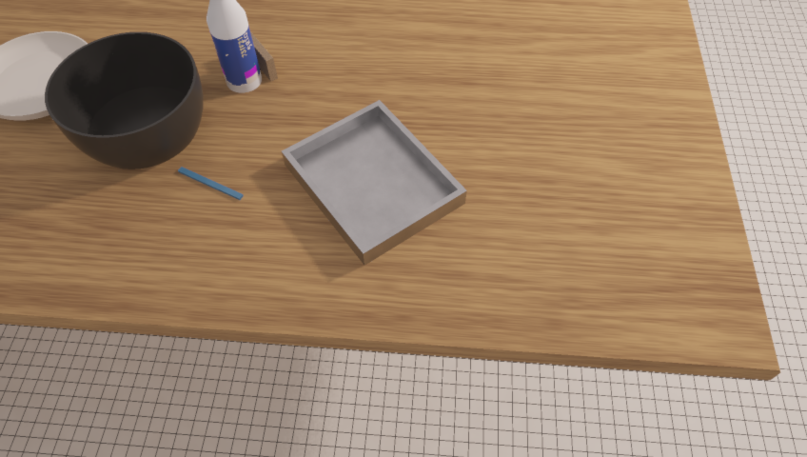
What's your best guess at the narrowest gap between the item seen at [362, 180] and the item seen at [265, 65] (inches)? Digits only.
6.1
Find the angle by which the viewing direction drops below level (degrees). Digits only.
57
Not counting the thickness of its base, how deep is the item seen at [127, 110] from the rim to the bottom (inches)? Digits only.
3.4
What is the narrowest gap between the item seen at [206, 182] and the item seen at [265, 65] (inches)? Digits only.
7.9
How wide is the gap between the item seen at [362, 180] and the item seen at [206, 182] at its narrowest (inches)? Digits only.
2.9
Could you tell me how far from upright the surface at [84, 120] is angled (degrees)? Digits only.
25
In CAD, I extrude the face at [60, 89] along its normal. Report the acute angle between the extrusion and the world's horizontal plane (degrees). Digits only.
3
